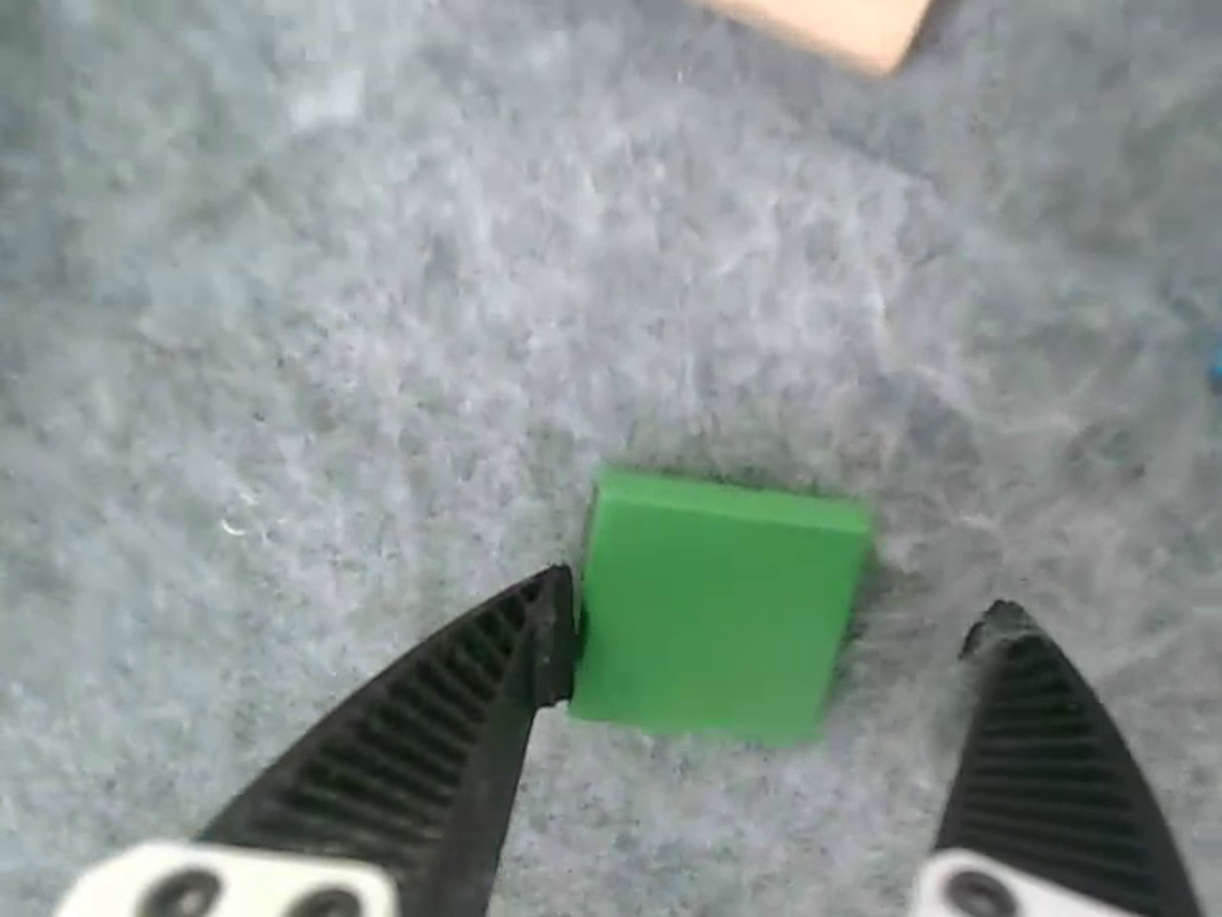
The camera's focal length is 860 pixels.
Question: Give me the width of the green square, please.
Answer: 3.6 cm

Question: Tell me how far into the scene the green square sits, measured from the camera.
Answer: 11.3 cm

